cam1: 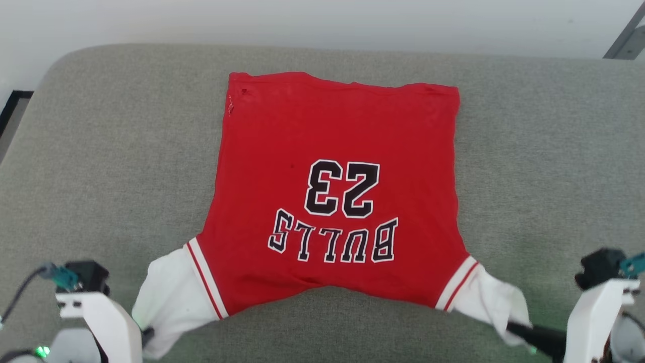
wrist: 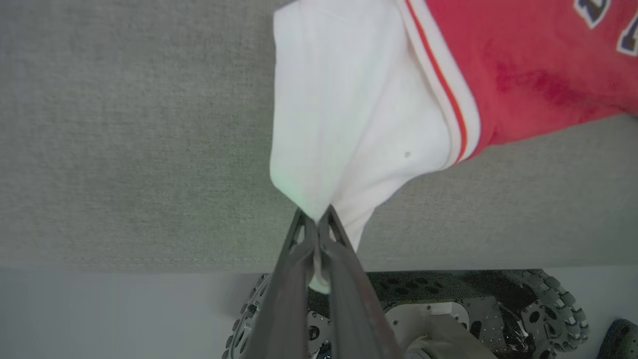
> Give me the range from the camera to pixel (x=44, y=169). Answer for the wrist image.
0.141 metres
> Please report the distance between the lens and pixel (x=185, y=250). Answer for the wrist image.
0.163 metres
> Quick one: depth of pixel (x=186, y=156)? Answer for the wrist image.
0.146 metres
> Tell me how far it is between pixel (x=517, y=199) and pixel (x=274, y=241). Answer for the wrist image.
0.173 metres
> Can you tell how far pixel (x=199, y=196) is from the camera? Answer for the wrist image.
0.156 metres
